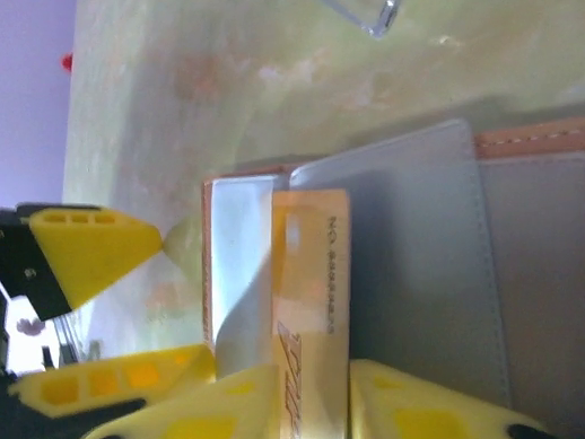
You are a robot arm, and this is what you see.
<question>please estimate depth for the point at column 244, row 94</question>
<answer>17.1 centimeters</answer>
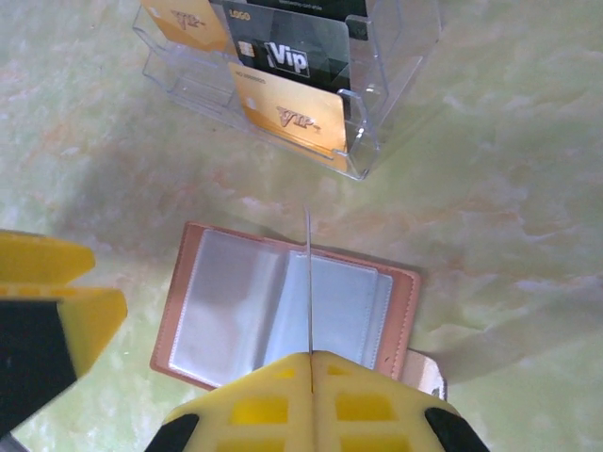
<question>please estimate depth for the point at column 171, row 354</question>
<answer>26.7 centimeters</answer>
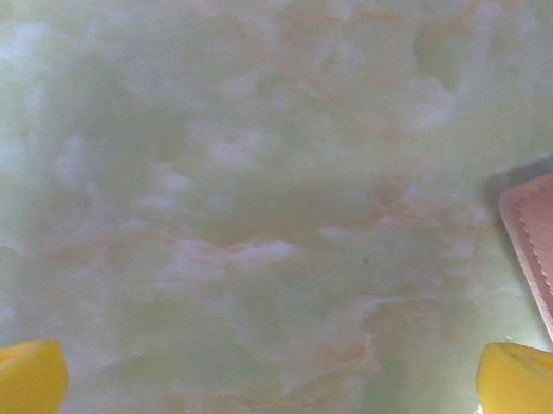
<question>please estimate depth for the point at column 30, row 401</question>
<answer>8.0 centimeters</answer>
